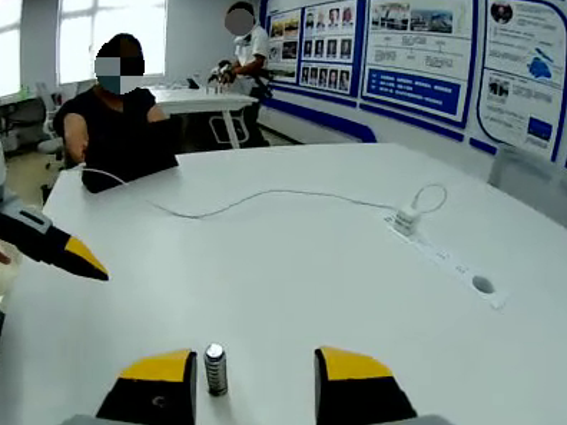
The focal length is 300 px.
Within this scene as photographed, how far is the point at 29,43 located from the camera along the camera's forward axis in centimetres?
262.9

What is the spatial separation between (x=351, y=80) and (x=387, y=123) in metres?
0.64

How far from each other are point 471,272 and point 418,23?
240.3 centimetres

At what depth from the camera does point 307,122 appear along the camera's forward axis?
3.67 meters

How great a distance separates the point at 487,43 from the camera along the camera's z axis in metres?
1.50

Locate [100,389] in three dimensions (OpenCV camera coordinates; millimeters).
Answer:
(-149, 151, 186)

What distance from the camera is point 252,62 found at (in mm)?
2368

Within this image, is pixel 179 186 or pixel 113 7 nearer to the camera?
pixel 179 186

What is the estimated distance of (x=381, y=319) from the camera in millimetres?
304

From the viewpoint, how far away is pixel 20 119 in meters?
2.95

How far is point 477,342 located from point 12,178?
13.026ft

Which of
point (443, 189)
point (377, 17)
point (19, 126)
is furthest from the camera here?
point (19, 126)

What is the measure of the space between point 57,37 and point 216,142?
327.5 cm

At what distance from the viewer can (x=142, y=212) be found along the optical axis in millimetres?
467

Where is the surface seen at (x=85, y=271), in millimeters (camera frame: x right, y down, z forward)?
(-167, 51, 213)

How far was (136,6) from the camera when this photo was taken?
3.23 m
